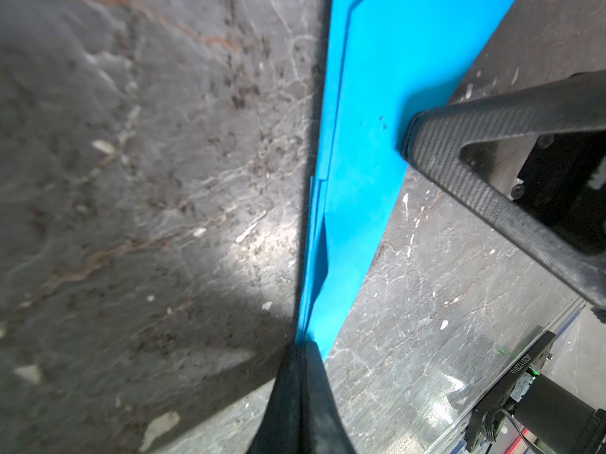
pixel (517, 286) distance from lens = 22.6 centimetres.
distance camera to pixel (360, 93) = 7.2 centimetres.
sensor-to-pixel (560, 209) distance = 9.2 centimetres.
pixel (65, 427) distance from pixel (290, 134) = 8.8 centimetres.
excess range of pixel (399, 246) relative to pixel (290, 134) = 4.4 centimetres.
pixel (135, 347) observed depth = 6.6 centimetres.
